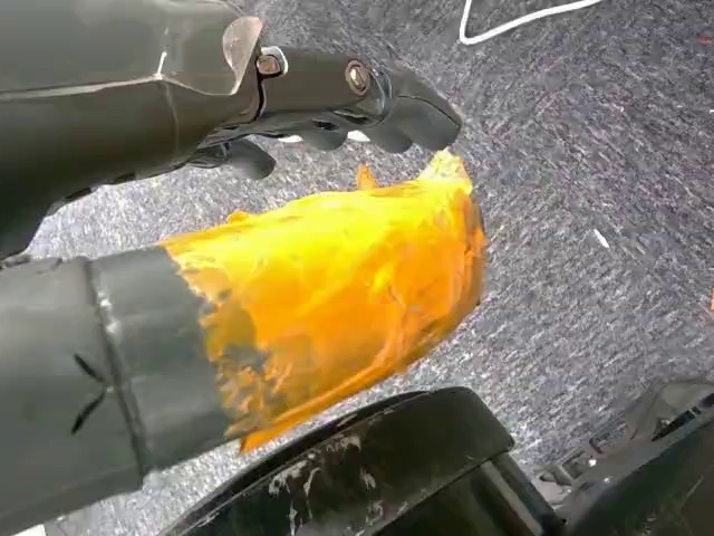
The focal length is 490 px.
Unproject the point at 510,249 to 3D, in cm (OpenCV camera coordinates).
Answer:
(15.6, -1.9, 50.6)

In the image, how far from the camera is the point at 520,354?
18.93 inches

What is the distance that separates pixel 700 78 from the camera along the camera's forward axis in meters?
0.45

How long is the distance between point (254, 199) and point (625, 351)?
1.502 feet

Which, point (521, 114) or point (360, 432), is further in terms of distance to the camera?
point (521, 114)

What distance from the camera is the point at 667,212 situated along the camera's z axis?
0.44 meters

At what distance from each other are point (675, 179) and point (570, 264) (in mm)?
112

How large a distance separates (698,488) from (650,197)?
0.42m

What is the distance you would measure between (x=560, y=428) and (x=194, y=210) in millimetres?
547

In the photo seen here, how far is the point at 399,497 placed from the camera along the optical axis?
7.3cm

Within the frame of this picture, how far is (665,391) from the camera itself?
407 millimetres

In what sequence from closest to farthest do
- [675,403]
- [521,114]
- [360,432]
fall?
[360,432] → [675,403] → [521,114]

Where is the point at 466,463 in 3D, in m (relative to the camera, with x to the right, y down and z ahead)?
(0.019, 0.034, 0.084)

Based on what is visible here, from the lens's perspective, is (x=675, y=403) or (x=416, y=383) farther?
(x=416, y=383)

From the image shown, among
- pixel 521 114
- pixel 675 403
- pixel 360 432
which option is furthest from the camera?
pixel 521 114

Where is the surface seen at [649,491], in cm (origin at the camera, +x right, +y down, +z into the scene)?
(5.2, 4.0, 8.9)

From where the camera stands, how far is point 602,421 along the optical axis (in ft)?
1.42

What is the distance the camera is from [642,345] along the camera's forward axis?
430 mm

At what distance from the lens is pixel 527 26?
542 millimetres

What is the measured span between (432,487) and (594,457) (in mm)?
414

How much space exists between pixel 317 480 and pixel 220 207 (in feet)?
2.12

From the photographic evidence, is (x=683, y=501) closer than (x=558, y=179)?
Yes

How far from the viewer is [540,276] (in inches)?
19.09
